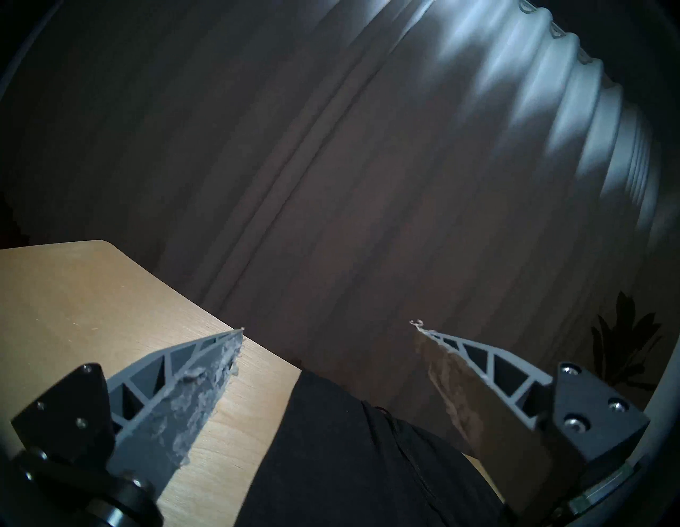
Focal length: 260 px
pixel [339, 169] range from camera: 105.2 cm
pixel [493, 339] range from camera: 110.8 cm
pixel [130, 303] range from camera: 32.7 cm
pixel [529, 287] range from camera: 108.6 cm
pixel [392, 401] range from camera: 116.0 cm
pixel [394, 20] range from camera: 97.3 cm
